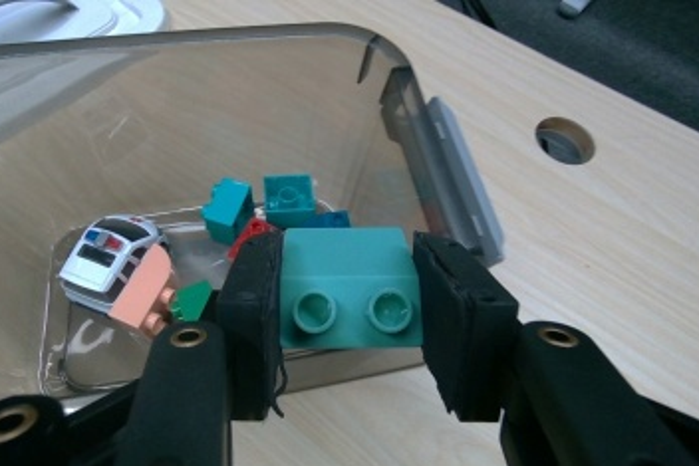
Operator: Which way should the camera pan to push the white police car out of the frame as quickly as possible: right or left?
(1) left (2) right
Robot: (2) right
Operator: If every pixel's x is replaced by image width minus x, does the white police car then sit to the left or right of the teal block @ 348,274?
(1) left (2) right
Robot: (2) right
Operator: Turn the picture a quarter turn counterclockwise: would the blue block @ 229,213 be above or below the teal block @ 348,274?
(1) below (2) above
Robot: (1) below
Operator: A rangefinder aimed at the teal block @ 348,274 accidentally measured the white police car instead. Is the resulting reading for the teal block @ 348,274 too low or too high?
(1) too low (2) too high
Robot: (2) too high
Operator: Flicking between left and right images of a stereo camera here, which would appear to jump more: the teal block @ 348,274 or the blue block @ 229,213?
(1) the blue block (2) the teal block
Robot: (2) the teal block
